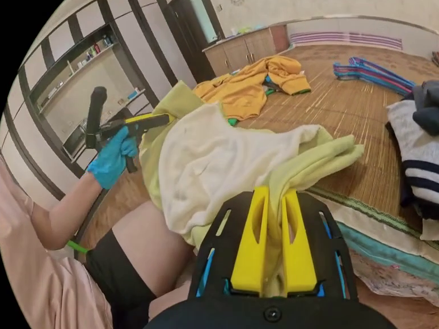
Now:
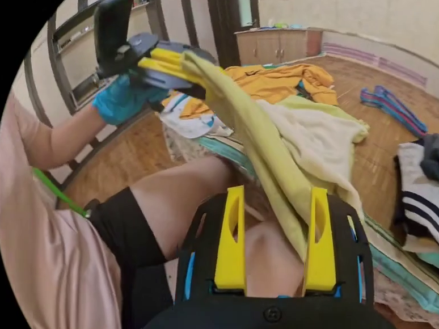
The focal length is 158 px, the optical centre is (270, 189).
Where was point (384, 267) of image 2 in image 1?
[402, 264]
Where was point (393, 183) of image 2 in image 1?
[392, 155]
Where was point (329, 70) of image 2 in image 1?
[299, 58]
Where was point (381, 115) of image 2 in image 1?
[361, 85]
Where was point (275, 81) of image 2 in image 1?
[240, 84]
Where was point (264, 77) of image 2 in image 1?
[229, 84]
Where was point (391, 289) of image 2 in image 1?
[418, 283]
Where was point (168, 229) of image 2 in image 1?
[150, 266]
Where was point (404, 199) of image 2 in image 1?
[408, 171]
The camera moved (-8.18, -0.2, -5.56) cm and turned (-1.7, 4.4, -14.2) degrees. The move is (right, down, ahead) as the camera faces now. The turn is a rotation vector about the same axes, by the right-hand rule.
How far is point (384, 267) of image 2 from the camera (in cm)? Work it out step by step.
In image 1: (402, 264)
Lens distortion: too large to triangulate
Depth by eye ~ 27.8 cm
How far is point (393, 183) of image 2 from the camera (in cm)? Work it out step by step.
In image 1: (392, 155)
Lens distortion: too large to triangulate
Depth by eye ~ 36.7 cm
